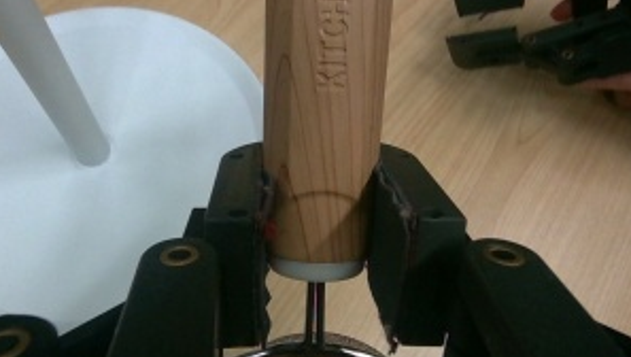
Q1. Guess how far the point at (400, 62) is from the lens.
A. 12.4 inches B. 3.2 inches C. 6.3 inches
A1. A.

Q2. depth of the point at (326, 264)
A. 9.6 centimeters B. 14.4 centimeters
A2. A.

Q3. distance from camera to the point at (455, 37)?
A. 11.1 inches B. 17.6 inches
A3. A.

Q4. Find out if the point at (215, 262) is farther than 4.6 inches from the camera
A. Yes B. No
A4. B.

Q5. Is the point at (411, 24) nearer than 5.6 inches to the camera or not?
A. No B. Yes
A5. A.

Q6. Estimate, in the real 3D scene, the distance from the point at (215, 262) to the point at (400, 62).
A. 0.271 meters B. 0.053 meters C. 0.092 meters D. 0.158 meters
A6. A.

